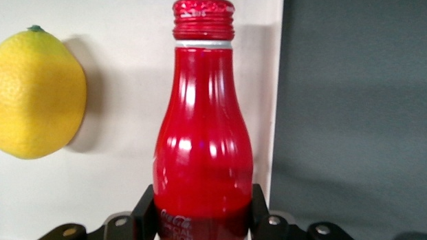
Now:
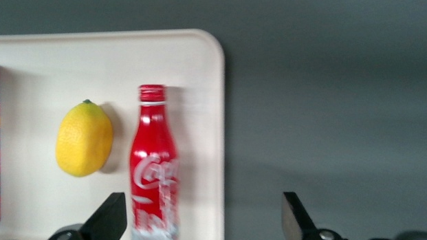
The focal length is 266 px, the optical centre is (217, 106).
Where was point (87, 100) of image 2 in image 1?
[36, 27]
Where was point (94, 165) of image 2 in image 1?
[53, 140]
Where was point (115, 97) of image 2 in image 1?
[91, 28]
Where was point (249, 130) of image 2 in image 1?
[323, 86]
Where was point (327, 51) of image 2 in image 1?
out of view
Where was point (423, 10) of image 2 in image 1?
out of view
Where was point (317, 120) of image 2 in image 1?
out of view
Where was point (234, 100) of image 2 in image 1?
[299, 32]
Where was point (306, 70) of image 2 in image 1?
out of view
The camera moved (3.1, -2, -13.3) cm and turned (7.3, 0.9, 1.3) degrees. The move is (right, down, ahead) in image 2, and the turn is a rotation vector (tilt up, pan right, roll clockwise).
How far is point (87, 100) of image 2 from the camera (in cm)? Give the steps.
In image 1: (36, 27)
Lens distortion: small
Corrected for the turn = (36, 27) rotated by (-7.3, -0.9, -1.3) degrees = (34, 66)
Disparity in x = 34 - 87 = -53 px
Pixels from centre = 34 - 217 = -183 px
Depth = (focal length * move right - pixels from centre * move ahead) / disparity = (266 * 3.1 - (-183) * (-13.3)) / (-53) = (824.6 - 2433.9) / (-53) = -1609.3 / (-53) = 30.4 cm
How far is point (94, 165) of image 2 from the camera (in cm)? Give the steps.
In image 1: (53, 140)
Lens distortion: small
Corrected for the turn = (53, 140) rotated by (-7.3, -0.9, -1.3) degrees = (44, 180)
Disparity in x = 44 - 94 = -50 px
Pixels from centre = 44 - 217 = -173 px
Depth = (focal length * move right - pixels from centre * move ahead) / disparity = (266 * 3.1 - (-173) * (-13.3)) / (-50) = (824.6 - 2300.9) / (-50) = -1476.3 / (-50) = 29.5 cm
